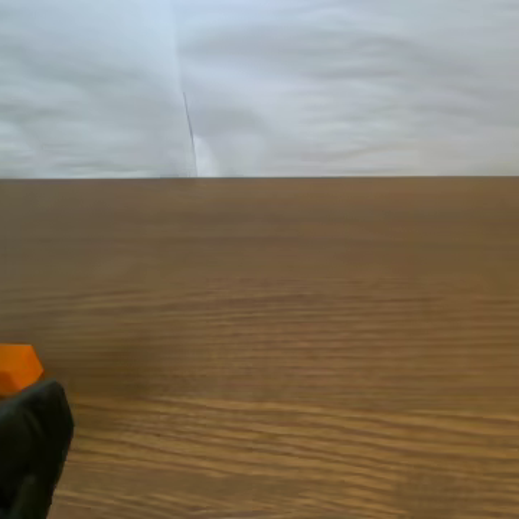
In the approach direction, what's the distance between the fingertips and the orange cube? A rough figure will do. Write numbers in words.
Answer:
One hundred seventy-four millimetres.
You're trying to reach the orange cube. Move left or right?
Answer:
Left.
